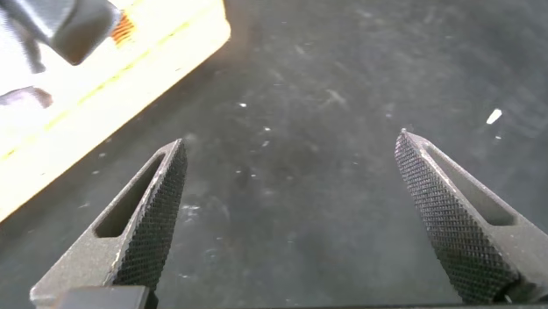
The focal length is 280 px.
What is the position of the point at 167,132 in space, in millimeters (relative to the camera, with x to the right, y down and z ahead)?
(-106, -21, 281)

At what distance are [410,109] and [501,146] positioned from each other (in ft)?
0.316

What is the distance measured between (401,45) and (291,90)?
14.4 cm

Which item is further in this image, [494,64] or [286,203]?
[494,64]

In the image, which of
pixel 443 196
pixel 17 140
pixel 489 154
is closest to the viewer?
pixel 443 196

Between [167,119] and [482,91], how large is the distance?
0.339 metres

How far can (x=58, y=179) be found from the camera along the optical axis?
0.855ft

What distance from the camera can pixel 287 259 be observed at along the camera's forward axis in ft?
0.811

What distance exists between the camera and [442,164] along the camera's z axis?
102 mm

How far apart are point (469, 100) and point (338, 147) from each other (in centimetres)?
15.7

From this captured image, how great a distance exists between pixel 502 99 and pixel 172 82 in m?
0.355

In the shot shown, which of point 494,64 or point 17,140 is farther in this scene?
point 494,64

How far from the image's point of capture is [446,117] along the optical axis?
29.9cm

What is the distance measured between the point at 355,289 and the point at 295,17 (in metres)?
0.298

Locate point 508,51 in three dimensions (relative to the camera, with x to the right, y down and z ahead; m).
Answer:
(0.271, -0.119, 0.329)

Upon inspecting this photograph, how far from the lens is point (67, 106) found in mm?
219

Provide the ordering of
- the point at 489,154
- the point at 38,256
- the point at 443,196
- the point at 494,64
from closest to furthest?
the point at 443,196 → the point at 38,256 → the point at 489,154 → the point at 494,64

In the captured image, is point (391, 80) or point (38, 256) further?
point (391, 80)

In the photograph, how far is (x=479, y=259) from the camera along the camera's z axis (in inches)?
3.09

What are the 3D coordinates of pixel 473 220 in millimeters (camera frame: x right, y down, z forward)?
(56, 19, 80)

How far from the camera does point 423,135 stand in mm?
291

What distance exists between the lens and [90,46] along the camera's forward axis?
25.0cm

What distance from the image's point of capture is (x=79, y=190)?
0.258 meters
